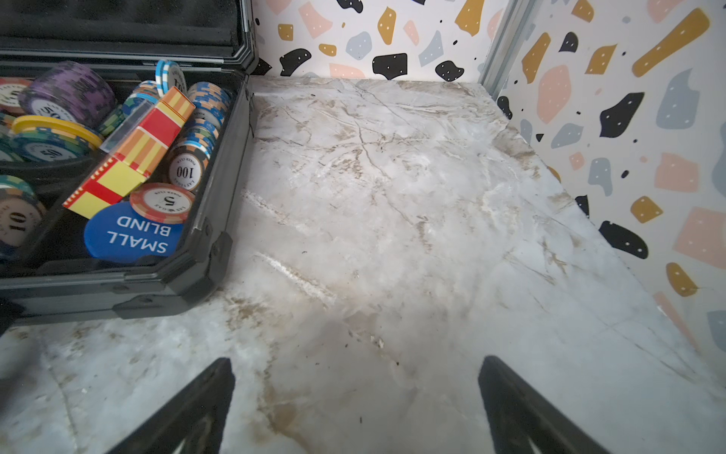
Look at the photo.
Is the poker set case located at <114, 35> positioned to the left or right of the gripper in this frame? left
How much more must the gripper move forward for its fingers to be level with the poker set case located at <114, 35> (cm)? approximately 21.8 cm
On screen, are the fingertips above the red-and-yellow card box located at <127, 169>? no
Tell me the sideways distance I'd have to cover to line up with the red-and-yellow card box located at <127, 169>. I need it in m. 0.141 m left
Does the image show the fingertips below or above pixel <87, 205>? below
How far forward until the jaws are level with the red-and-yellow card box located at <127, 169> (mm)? approximately 88 mm
